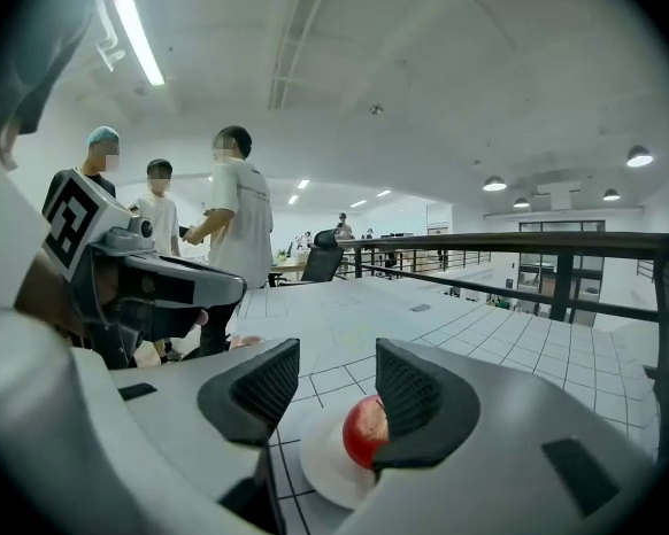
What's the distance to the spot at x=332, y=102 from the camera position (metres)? 2.4 meters
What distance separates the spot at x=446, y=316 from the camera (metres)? 0.5 meters
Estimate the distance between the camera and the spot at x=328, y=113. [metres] 2.5 meters
